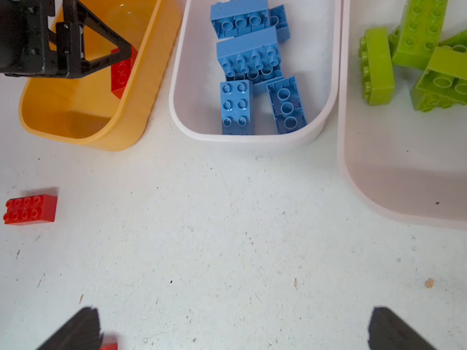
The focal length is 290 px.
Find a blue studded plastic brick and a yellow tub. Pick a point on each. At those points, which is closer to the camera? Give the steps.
Blue studded plastic brick: pixel (239, 16), depth ≈ 32.0 cm
Yellow tub: pixel (72, 111), depth ≈ 42.4 cm
Compare the depths: 32.0 < 42.4
Answer: blue studded plastic brick
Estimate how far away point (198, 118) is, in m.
0.33
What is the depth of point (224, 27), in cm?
33.0
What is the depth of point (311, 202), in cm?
29.0
